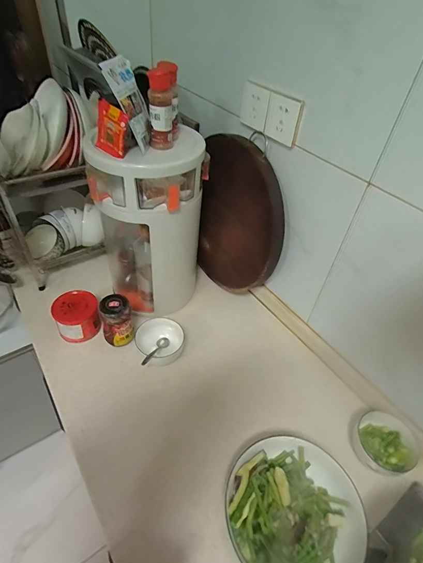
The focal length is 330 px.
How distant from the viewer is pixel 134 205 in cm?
60.5

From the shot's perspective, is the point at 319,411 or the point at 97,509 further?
the point at 319,411

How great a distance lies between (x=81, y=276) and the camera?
36.56 inches

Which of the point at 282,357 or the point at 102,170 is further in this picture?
the point at 282,357

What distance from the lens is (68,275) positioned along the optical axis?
89.6cm

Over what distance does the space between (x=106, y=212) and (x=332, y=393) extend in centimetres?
60.8

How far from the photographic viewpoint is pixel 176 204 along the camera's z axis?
626 millimetres

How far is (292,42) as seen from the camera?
102.5 cm

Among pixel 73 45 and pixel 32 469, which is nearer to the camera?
pixel 73 45

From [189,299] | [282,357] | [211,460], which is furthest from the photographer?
[189,299]

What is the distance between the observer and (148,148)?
0.59 metres

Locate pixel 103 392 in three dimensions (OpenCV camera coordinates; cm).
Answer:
(-22.7, 23.5, 69.1)

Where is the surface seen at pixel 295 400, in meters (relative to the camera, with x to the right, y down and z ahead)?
(0.183, 0.260, 0.719)

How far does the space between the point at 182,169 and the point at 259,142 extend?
0.21 metres

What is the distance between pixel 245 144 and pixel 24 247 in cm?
53.0

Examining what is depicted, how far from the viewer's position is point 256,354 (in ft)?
2.58

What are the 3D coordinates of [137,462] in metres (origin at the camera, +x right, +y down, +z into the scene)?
(-0.136, 0.333, 0.603)

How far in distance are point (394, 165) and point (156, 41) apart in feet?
2.14

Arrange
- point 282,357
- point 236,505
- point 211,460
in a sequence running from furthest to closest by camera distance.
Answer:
point 282,357 > point 211,460 > point 236,505

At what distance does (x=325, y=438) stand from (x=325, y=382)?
11.9cm

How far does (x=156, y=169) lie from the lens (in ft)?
1.87

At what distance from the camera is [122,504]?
0.55 m

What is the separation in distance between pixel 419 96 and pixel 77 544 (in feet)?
4.56
